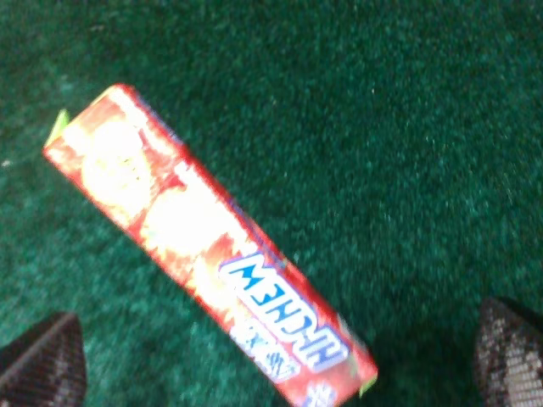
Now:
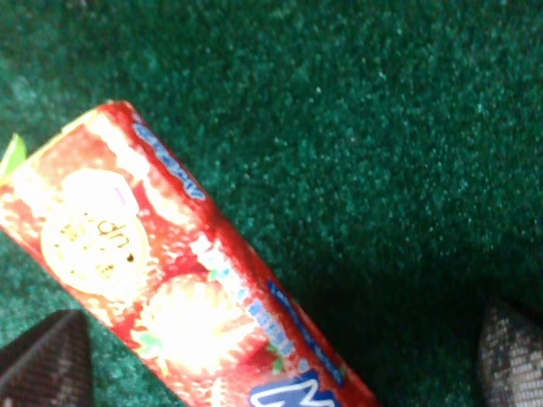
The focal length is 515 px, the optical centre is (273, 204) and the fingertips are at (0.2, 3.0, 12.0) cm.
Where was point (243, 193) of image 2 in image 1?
[208, 144]
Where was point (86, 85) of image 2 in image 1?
[104, 79]
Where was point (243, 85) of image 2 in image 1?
[202, 72]
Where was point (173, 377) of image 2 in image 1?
[168, 263]
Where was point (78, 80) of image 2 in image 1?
[99, 76]
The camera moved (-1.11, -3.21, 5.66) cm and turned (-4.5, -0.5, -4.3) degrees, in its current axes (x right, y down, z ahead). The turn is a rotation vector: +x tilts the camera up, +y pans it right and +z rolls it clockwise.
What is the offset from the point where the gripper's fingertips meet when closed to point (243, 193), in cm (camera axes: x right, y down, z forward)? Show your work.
Same point in image 1: (208, 144)
Lens distortion: small
Corrected for the turn = (208, 144) rotated by (4.5, 0.5, 4.3) degrees = (218, 98)
Shift in y = 98 − 193 = -95 px
Pixels from centre = 98 − 204 = -106 px
Depth = (focal length × move down − pixels from centre × move ahead) ÷ shift = (515 × (-3.21) − (-106) × 5.66) ÷ (-95) = (-1653.15 − (-599.96)) ÷ (-95) = -1053.19 ÷ (-95) = 11.1 cm
Right of the camera = (x − centre x) × depth ÷ focal length = (243 − 273) × 11.1 ÷ 515 = -0.6 cm
Down from the camera = (y − centre y) × depth ÷ focal length = (193 − 204) × 11.1 ÷ 515 = -0.2 cm
Offset = (right, down, depth) − fingertips = (-0.6, -0.2, 11.1) − (0.2, 3.0, 12.0) = (-0.8, -3.2, -0.9) cm
Between the fingers? no
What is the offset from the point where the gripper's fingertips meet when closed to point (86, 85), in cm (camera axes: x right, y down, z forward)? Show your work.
Same point in image 1: (104, 79)
Lens distortion: small
Corrected for the turn = (104, 79) rotated by (4.5, 0.5, 4.3) degrees = (117, 23)
Shift in y = 23 − 85 = -62 px
Pixels from centre = 23 − 204 = -181 px
Depth = (focal length × move down − pixels from centre × move ahead) ÷ shift = (515 × (-3.21) − (-181) × 5.66) ÷ (-62) = (-1653.15 − (-1024.46)) ÷ (-62) = -628.69 ÷ (-62) = 10.1 cm
Right of the camera = (x − centre x) × depth ÷ focal length = (86 − 273) × 10.1 ÷ 515 = -3.7 cm
Down from the camera = (y − centre y) × depth ÷ focal length = (85 − 204) × 10.1 ÷ 515 = -2.3 cm
Offset = (right, down, depth) − fingertips = (-3.7, -2.3, 10.1) − (0.2, 3.0, 12.0) = (-3.9, -5.3, -1.9) cm
Between the fingers? no
